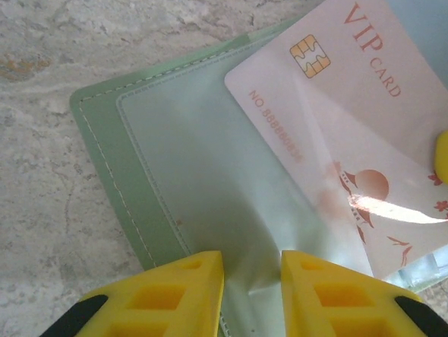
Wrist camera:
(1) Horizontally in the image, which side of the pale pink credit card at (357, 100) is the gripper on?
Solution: left
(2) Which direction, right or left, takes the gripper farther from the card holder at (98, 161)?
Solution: right
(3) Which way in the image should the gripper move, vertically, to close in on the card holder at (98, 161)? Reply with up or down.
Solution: up
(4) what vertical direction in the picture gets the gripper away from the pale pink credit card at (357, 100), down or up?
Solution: down
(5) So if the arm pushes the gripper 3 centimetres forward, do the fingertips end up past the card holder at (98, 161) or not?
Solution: yep
